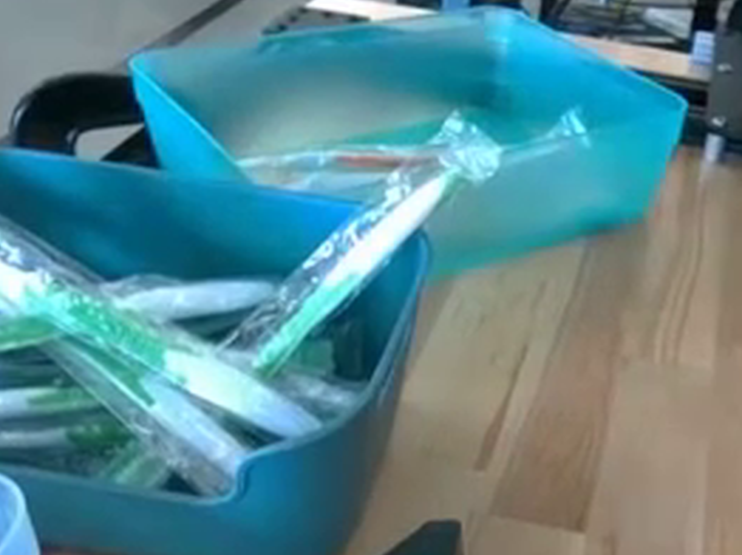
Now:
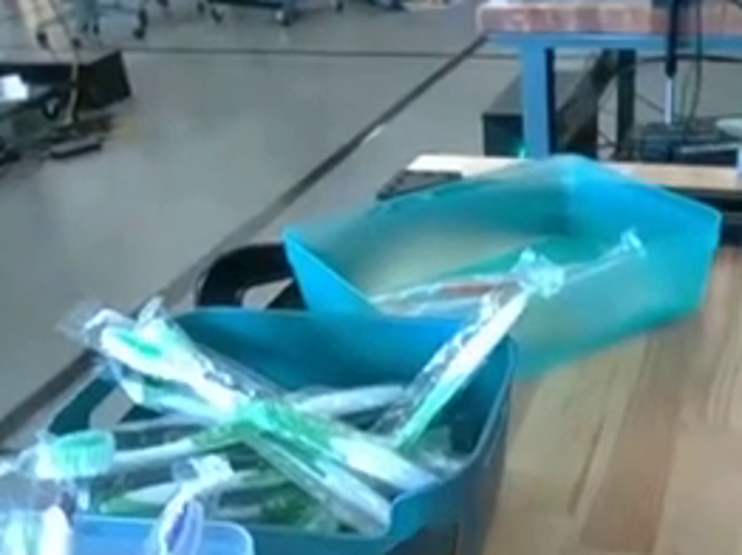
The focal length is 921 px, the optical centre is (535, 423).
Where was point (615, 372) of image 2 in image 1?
[544, 286]
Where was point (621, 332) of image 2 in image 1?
[554, 236]
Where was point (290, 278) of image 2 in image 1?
[139, 124]
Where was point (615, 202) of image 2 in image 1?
[558, 74]
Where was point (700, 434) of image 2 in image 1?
[646, 374]
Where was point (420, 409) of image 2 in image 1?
[294, 318]
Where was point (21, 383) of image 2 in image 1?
out of view
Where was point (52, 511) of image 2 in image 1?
out of view
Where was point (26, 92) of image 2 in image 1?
out of view
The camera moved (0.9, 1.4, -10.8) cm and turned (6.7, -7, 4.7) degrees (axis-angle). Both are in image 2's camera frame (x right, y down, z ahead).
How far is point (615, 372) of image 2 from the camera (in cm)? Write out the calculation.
In image 1: (544, 286)
Lens distortion: small
Without the rotation = (544, 286) rotated by (-6.7, 7, -4.7) degrees = (650, 389)
Shift in x = 650 − 615 = 35 px
Pixels from centre = 650 − 535 = 115 px
Depth = (focal length × move right − pixels from centre × move ahead) ÷ shift = (921 × 0.9 − 115 × (-10.8)) ÷ 35 = (828.9 − (-1242)) ÷ 35 = 2070.9 ÷ 35 = 59.2 cm
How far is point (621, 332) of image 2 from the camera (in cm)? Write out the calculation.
In image 1: (554, 236)
Lens distortion: small
Without the rotation = (554, 236) rotated by (-6.7, 7, -4.7) degrees = (655, 339)
Shift in x = 655 − 621 = 34 px
Pixels from centre = 655 − 535 = 120 px
Depth = (focal length × move right − pixels from centre × move ahead) ÷ shift = (921 × 0.9 − 120 × (-10.8)) ÷ 34 = (828.9 − (-1296)) ÷ 34 = 2124.9 ÷ 34 = 62.5 cm
